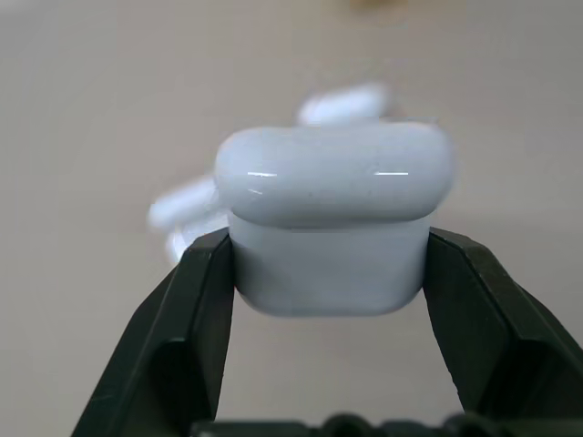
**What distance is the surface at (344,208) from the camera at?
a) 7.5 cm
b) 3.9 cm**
a

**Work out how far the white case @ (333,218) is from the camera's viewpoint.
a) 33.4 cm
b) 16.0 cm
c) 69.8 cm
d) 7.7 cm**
d

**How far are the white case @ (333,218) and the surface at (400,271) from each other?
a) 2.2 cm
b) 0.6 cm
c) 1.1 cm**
a

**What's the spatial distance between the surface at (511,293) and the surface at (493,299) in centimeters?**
0.4 cm

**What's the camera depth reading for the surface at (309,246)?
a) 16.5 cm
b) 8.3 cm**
b

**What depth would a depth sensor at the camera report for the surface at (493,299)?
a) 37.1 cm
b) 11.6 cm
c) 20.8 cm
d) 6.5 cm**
d

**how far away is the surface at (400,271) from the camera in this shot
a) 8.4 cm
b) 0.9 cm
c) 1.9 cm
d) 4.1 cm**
a

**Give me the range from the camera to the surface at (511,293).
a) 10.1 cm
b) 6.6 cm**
b

